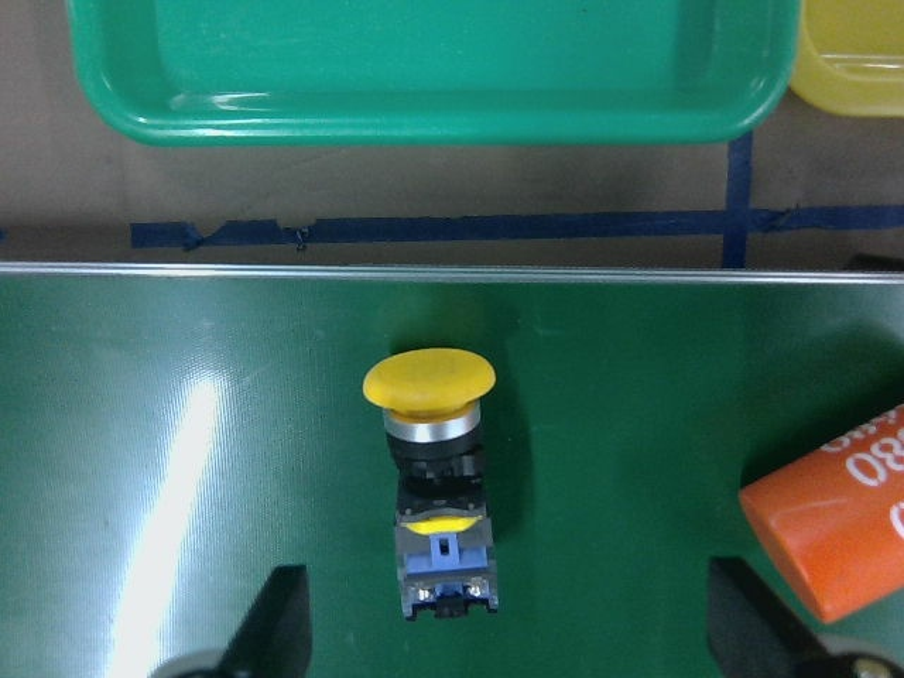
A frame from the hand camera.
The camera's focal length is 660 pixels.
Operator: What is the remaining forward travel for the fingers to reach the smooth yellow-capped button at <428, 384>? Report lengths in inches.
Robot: 1.6 inches.
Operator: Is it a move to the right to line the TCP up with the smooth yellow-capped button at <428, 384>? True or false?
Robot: False.
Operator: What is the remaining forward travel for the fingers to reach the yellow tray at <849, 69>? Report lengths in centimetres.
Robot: 9.7 centimetres.
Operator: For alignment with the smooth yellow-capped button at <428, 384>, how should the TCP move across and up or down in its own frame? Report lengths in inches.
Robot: 0.8 inches to the left; 1.6 inches up.
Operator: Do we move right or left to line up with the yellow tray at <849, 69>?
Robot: Right.
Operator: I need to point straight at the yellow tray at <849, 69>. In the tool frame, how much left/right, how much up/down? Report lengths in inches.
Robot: 5.2 inches to the right; 5.8 inches up.
